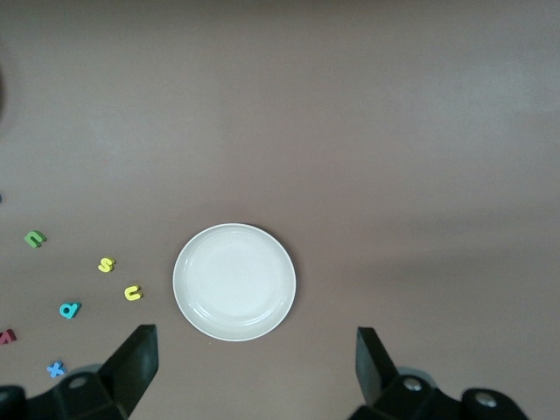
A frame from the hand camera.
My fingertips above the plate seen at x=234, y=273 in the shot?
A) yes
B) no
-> B
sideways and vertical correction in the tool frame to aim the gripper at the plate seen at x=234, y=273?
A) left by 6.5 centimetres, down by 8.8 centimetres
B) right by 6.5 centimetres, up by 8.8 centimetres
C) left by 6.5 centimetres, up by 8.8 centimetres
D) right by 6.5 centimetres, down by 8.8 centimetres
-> A
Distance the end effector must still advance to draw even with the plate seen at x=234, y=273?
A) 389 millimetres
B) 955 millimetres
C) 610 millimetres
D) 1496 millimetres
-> A
